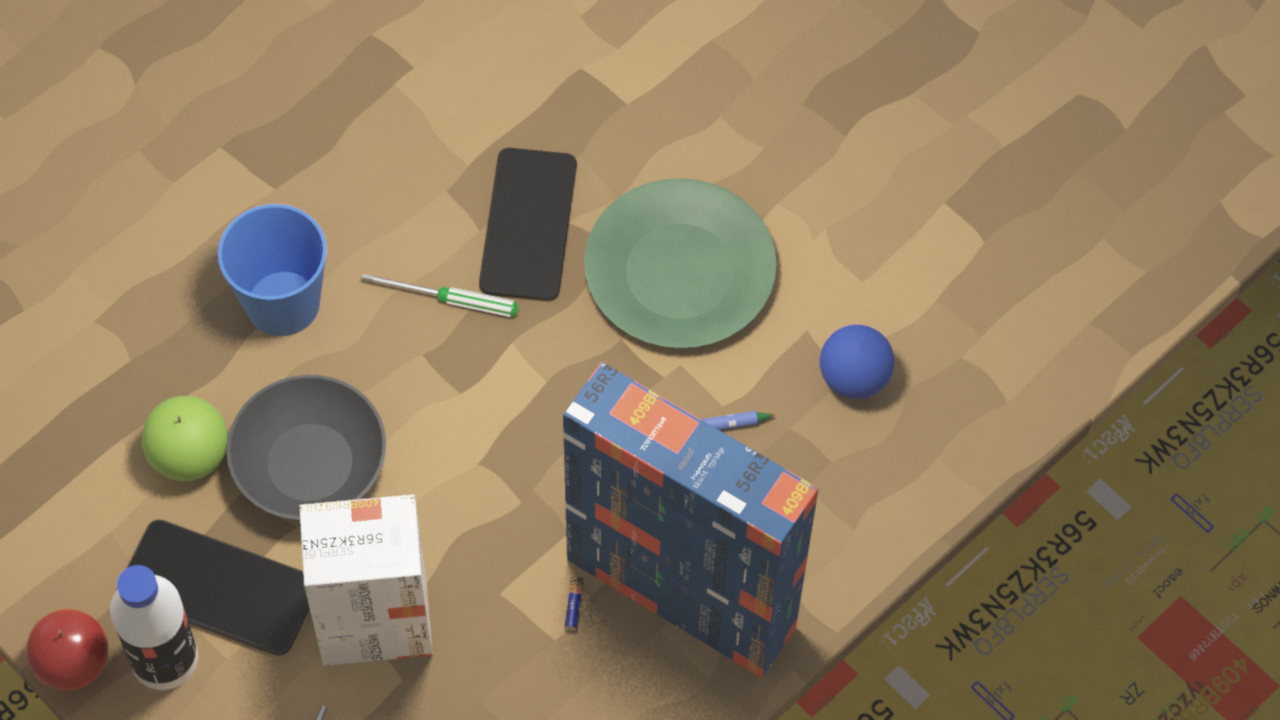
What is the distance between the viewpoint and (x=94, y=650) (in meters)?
2.358

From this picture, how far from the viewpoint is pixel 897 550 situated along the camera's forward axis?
8.060ft

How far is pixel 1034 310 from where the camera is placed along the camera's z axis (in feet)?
8.389

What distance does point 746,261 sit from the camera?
256.4cm

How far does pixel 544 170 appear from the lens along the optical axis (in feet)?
8.540

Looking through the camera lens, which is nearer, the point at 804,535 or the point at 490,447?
the point at 804,535

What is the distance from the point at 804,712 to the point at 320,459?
0.905 metres

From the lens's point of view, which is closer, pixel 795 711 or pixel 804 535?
pixel 804 535

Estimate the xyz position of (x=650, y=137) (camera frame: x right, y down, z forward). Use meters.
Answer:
(0.009, -0.197, 2.629)

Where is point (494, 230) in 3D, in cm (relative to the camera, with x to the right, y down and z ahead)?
(-12.6, -11.2, 257.6)

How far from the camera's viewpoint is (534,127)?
8.634 ft

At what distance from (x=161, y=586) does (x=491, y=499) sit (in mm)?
311

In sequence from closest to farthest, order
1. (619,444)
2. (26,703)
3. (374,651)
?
(619,444) → (374,651) → (26,703)

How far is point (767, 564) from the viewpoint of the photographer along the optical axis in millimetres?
2201

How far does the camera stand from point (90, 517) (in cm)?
246.2

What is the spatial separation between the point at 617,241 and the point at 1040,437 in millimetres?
399

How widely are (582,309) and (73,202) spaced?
17.95 inches
